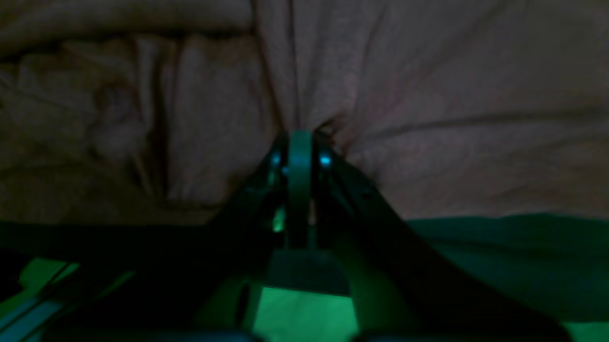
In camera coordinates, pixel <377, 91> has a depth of 153 millimetres.
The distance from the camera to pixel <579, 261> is 161 millimetres.
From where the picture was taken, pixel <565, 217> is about 157 millimetres away.
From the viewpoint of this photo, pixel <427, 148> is 154 millimetres away.
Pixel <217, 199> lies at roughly 171 millimetres from the camera.
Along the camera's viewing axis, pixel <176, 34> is 155 millimetres out.
